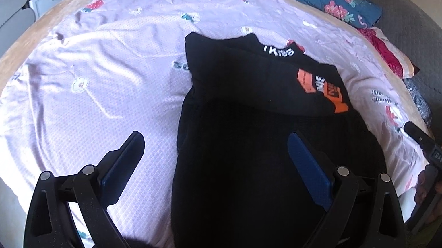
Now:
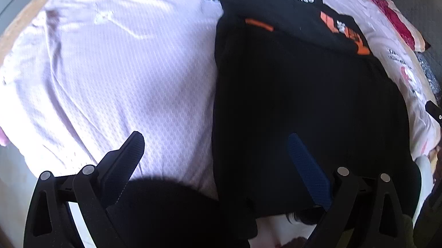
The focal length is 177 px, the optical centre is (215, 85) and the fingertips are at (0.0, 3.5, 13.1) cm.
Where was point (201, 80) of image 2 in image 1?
[163, 167]
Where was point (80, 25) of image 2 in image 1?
[59, 90]
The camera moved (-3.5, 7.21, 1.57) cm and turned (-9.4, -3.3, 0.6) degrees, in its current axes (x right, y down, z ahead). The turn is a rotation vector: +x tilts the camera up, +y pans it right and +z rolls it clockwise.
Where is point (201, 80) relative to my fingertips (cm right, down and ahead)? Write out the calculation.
In image 1: (163, 167)
Lens distortion: too large to triangulate
Estimated depth ≈ 19.3 cm
Right of the camera = (x − centre x) × depth / focal length = (201 − 215) × 19.3 / 177 = -1.5 cm
Down from the camera = (y − centre y) × depth / focal length = (80 − 85) × 19.3 / 177 = -0.5 cm
Offset = (right, down, depth) − fingertips = (-1.5, -0.5, 19.3) − (0.0, 3.5, 13.1) = (-1.5, -4.0, 6.2) cm
Between the fingers? no
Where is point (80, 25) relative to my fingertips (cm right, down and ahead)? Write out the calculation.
In image 1: (59, 90)
Lens distortion: too large to triangulate
Estimated depth ≈ 21.1 cm
Right of the camera ≈ -21.7 cm
Down from the camera ≈ -9.6 cm
Offset = (right, down, depth) − fingertips = (-21.7, -9.6, 21.1) − (0.0, 3.5, 13.1) = (-21.7, -13.1, 8.0) cm
Between the fingers? no
